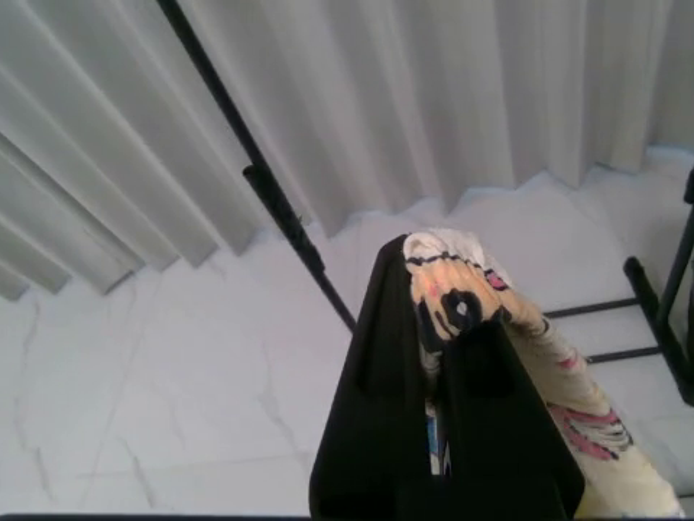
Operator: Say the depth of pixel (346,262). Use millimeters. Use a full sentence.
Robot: From the viewpoint of this photo, pixel (346,262) is 1577 mm away.
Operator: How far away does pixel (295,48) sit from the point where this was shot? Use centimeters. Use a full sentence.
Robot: From the lens, pixel (295,48) is about 122.3 cm away.
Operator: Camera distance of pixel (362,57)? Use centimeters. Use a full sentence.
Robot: Seen from the camera, pixel (362,57) lies at a depth of 122.8 cm.
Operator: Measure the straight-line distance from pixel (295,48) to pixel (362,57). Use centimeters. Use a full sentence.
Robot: The distance of pixel (295,48) from pixel (362,57) is about 17.3 cm.
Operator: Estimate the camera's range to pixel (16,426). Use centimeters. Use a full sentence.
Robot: From the lens, pixel (16,426) is about 159.5 cm away.
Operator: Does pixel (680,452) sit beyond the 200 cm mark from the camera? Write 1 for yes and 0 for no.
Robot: 0
